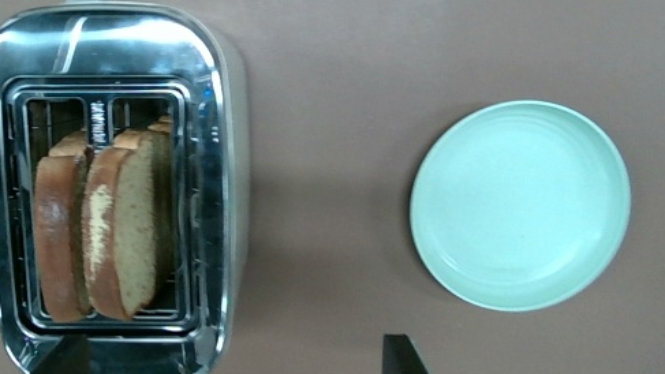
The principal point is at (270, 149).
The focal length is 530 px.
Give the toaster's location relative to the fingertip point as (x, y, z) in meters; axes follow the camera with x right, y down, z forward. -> (-0.094, -0.112, 0.144)
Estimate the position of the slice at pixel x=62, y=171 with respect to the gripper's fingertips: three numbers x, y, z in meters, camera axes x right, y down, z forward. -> (-0.104, -0.050, 0.125)
